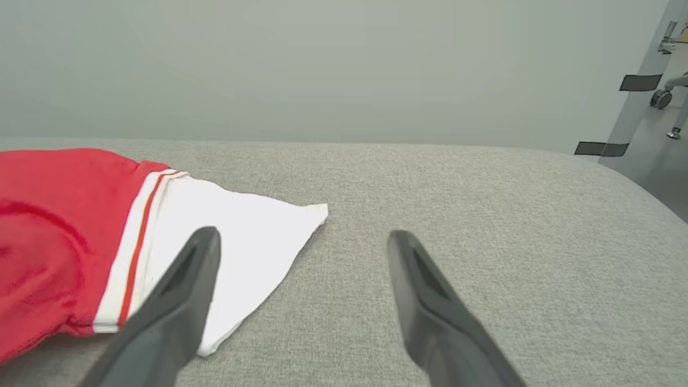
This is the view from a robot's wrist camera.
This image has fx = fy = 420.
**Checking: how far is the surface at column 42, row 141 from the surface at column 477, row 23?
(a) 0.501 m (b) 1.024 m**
(a)

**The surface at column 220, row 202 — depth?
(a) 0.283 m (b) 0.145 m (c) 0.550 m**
(a)

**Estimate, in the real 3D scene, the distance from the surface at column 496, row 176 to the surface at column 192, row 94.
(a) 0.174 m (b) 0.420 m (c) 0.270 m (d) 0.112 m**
(b)

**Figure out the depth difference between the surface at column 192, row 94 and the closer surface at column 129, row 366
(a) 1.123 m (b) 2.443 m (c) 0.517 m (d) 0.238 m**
(c)

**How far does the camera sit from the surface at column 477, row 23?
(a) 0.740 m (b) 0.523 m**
(b)

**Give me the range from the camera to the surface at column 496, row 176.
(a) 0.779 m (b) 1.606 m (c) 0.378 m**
(c)

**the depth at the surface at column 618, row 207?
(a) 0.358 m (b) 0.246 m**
(a)

